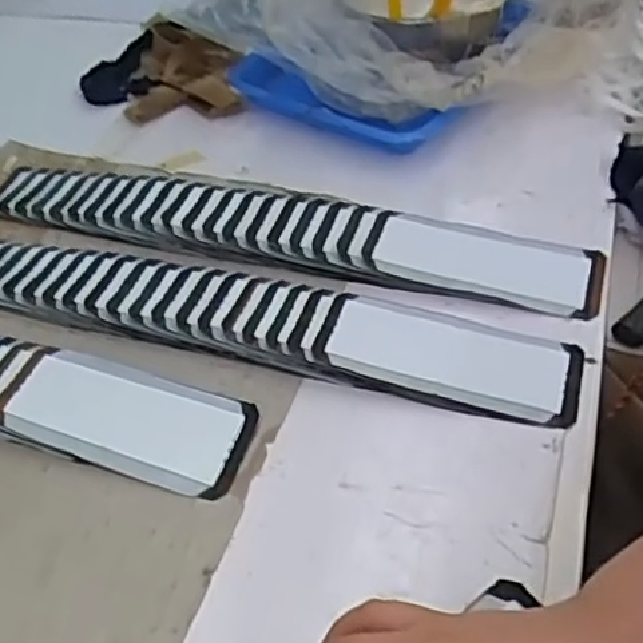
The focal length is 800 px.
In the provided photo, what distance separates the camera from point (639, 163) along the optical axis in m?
0.664

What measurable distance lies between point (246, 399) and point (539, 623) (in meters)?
0.261

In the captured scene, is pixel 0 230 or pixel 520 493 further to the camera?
pixel 0 230

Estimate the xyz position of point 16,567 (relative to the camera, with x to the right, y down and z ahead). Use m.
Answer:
(-0.175, 0.141, 0.444)

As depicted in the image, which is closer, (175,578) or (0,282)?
(175,578)

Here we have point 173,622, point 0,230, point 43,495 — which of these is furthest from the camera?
point 0,230

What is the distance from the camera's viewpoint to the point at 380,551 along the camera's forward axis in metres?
0.442

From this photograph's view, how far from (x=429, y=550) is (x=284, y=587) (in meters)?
0.082

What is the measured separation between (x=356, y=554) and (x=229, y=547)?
7.1 centimetres

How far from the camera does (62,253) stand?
0.624 meters

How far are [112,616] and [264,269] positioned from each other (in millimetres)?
282

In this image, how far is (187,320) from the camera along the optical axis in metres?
0.553

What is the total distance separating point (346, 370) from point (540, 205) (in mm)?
237

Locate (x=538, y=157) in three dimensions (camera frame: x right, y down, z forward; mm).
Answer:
(177, -135, 677)

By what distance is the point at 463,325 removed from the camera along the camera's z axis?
55.2 cm

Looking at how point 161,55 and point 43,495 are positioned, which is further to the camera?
point 161,55

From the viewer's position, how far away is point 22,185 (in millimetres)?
693

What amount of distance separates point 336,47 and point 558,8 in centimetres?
23.2

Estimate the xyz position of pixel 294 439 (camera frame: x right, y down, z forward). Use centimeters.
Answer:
(-1.7, 7.4, 49.9)

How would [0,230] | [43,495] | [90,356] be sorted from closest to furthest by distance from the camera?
[43,495] < [90,356] < [0,230]

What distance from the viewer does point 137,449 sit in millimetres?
487

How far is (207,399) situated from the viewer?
51.4cm

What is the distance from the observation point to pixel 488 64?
2.263ft
